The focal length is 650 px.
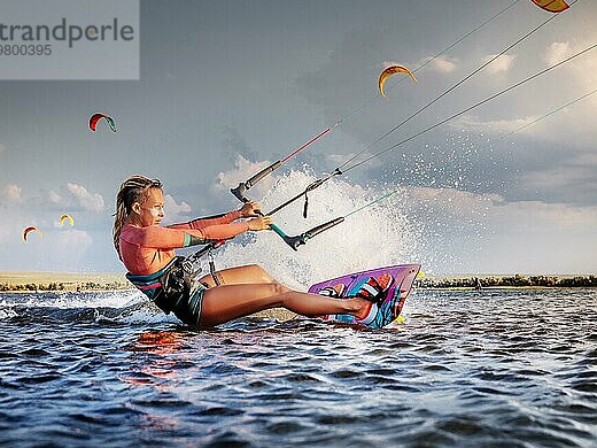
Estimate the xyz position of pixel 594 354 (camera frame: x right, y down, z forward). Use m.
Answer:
(2.60, 1.15, 5.65)

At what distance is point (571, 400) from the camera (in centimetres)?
376

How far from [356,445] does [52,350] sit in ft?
13.5

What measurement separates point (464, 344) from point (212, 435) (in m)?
3.86

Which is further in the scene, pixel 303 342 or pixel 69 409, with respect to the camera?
pixel 303 342

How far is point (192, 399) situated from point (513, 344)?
12.3ft

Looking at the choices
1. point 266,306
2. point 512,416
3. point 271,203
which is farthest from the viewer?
point 271,203

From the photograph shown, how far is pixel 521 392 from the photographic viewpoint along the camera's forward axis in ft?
13.1

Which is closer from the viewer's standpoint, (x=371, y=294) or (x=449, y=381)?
(x=449, y=381)

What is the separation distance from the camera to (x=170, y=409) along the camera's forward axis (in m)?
3.61

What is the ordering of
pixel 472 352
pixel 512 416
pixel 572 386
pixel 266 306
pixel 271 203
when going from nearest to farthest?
pixel 512 416 → pixel 572 386 → pixel 472 352 → pixel 266 306 → pixel 271 203

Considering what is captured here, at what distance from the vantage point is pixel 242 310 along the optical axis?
7.04 metres

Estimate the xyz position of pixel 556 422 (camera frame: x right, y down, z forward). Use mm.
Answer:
(1307, 1004, 3265)

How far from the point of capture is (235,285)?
23.2 feet

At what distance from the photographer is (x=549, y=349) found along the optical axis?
597cm

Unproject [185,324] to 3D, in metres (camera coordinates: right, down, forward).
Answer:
(-1.37, 1.22, 7.88)

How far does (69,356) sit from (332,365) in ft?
7.80

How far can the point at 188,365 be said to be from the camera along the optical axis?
198 inches

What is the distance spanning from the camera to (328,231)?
43.4 feet

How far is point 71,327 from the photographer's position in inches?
331

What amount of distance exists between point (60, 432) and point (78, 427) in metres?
0.10

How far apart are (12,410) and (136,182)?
144 inches

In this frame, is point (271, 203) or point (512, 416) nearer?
point (512, 416)
